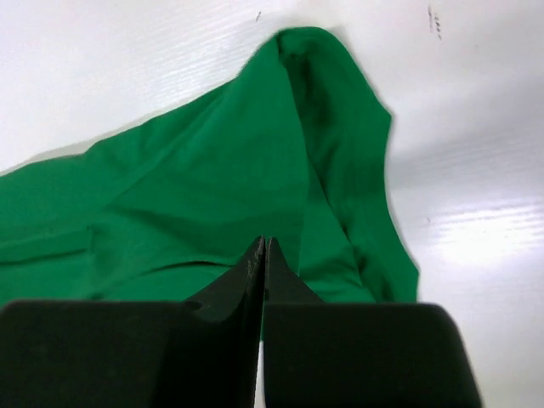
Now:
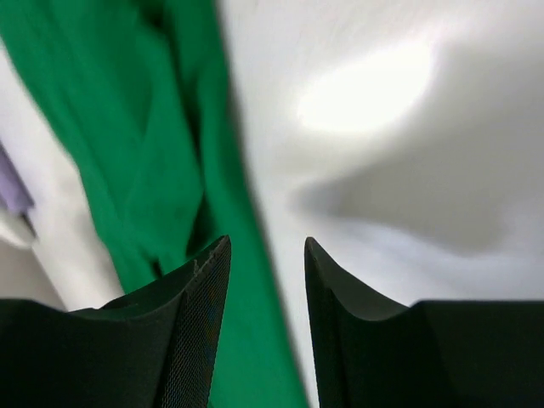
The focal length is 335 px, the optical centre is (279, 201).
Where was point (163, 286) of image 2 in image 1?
on the gripper
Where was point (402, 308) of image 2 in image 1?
on the gripper
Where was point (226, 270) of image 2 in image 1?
on the gripper
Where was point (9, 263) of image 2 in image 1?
out of view
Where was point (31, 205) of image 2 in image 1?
out of view
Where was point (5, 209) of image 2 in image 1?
out of view
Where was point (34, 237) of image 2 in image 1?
out of view
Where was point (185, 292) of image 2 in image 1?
on the gripper
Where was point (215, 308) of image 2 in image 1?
on the gripper
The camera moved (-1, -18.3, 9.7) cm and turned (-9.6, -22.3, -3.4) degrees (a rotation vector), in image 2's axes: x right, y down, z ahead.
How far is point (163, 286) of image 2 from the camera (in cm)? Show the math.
In image 1: it moves with the camera, so can't triangulate
Estimated depth ≈ 9.0 cm
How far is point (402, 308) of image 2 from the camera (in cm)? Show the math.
In image 1: it moves with the camera, so can't triangulate
Estimated depth ≈ 7.1 cm
